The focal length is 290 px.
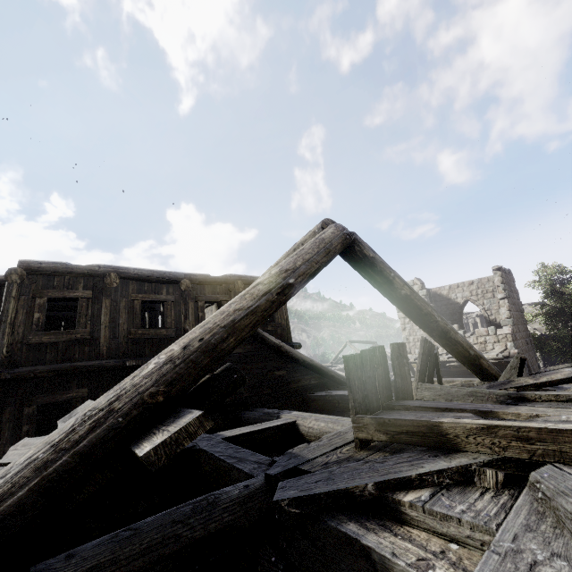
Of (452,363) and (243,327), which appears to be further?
(452,363)

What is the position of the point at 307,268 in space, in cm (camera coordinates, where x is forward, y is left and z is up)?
(362, -27, 22)

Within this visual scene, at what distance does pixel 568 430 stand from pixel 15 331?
10.2 metres

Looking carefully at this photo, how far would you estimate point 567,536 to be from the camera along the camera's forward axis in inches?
50.1

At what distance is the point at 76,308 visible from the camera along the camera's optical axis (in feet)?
38.3

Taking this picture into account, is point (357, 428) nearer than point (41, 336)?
Yes

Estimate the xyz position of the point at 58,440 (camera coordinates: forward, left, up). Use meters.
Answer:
(1.89, 1.51, -1.02)

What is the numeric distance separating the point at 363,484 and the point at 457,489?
0.59 m

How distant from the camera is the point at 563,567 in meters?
1.13

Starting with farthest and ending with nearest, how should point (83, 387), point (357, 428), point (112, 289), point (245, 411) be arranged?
point (112, 289), point (83, 387), point (245, 411), point (357, 428)

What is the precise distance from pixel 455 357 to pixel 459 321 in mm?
19194

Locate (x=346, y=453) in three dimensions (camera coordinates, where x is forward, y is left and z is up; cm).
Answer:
(278, -59, -163)

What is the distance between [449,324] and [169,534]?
528 centimetres

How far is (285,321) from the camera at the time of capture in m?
12.6

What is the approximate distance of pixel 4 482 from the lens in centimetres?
170

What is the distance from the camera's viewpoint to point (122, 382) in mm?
2268

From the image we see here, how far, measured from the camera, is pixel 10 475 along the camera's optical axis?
173cm

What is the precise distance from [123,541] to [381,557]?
1639 mm

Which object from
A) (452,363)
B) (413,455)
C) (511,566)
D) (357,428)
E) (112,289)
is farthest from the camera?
(452,363)

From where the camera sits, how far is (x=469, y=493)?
178cm

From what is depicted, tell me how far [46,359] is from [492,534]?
31.0 feet

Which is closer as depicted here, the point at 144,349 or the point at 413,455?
the point at 413,455

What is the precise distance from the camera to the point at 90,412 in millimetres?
2055
